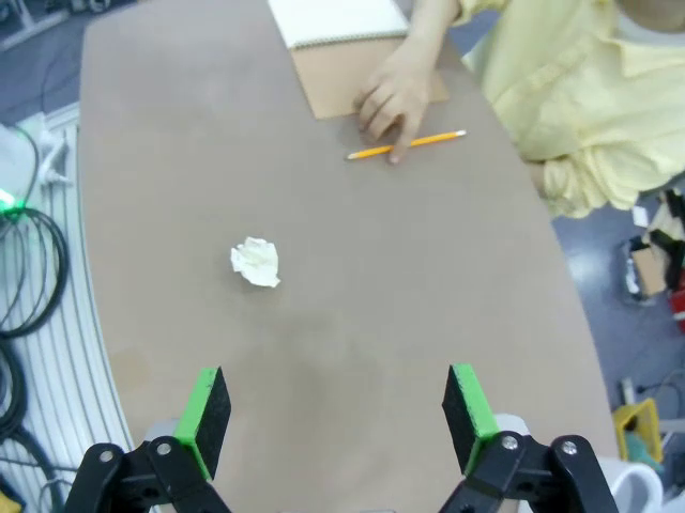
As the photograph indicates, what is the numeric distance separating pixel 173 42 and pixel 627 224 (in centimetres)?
216.2

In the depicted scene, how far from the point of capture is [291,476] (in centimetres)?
37.3

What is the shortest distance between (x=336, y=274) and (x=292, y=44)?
0.349m

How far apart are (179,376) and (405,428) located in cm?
25.3

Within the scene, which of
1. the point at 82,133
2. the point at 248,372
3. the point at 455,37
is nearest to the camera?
the point at 248,372

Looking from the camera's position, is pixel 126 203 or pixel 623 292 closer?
pixel 126 203

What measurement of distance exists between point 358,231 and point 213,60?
0.328 meters

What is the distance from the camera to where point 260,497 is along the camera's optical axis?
1.186 ft

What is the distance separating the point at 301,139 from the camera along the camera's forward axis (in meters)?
0.471

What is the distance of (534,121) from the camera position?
58.8cm

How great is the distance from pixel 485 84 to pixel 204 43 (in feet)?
1.603

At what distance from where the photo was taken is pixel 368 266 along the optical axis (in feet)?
1.452

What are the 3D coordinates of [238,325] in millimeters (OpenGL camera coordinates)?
(-112, -65, -405)

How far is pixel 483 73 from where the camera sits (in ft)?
2.076

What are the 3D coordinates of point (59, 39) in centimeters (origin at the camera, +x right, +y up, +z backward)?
(-150.0, 120.1, -140.6)

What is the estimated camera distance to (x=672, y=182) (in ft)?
4.828

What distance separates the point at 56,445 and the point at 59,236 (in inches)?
13.31

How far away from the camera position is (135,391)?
0.368 metres

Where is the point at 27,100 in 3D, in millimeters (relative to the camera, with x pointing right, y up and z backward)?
(-1507, 786, -1294)

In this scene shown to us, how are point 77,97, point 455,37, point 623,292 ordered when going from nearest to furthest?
point 77,97
point 623,292
point 455,37

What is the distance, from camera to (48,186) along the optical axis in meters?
0.539

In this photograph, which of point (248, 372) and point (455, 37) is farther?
point (455, 37)

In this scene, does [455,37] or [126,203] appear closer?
[126,203]
